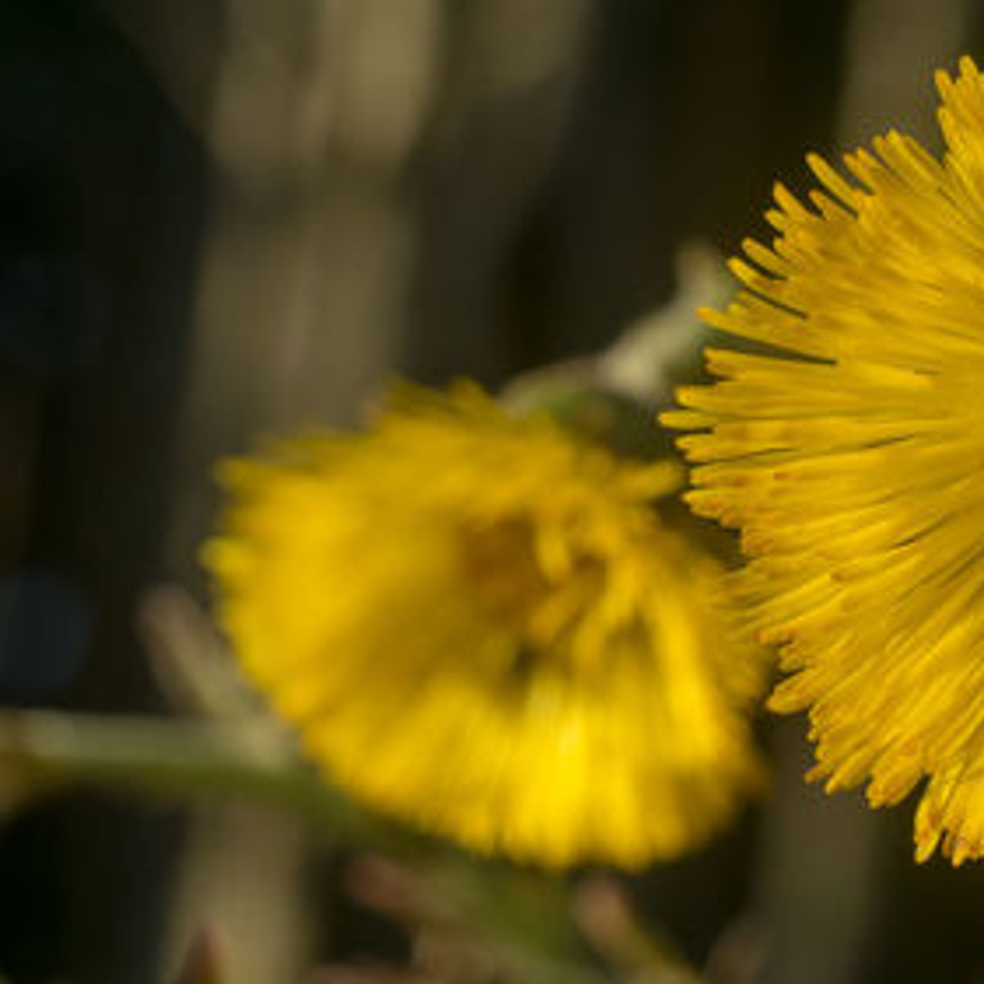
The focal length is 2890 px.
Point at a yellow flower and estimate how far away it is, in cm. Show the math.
Location: (488, 635)
Edges: (229, 467), (747, 789)
Size in pixels = √((747 - 229)² + (789 - 467)²) = 610 px
Actual size ≈ 2.2 cm
Depth = focal length × actual size / size in pixels = 2890 × 2.2 / 610 = 10.4 cm
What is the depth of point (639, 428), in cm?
9.5
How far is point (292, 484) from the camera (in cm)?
10.5
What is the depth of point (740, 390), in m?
0.08
